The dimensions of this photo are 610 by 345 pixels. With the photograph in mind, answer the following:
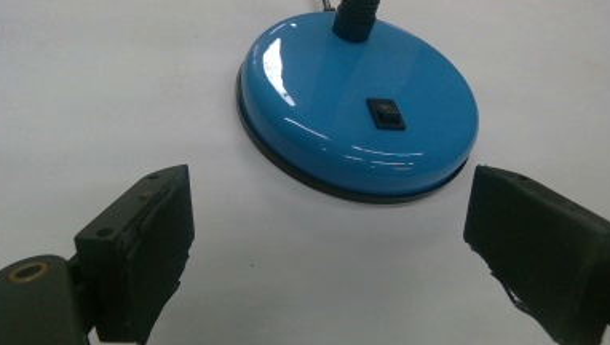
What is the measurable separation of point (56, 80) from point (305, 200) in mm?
147

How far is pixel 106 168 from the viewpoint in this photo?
154mm

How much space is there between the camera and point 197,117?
0.184 meters

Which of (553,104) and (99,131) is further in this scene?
(553,104)

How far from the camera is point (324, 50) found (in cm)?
20.3

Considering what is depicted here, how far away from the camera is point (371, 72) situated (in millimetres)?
198

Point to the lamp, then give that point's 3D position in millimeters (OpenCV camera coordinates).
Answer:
(358, 117), at (26, -27, 173)

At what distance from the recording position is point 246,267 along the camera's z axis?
13.9cm

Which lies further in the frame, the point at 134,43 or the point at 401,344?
the point at 134,43

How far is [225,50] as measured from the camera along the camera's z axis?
0.739 ft

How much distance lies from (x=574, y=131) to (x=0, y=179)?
13.09 inches

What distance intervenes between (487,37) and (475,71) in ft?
0.206

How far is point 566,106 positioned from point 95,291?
0.316 m

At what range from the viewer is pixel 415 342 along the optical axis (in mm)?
134

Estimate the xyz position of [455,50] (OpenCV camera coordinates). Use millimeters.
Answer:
(120, -98, 282)

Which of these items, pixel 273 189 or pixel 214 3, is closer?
pixel 273 189

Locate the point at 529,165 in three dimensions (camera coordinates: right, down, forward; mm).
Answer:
(136, -4, 213)

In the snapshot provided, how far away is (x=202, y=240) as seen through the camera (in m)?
0.142
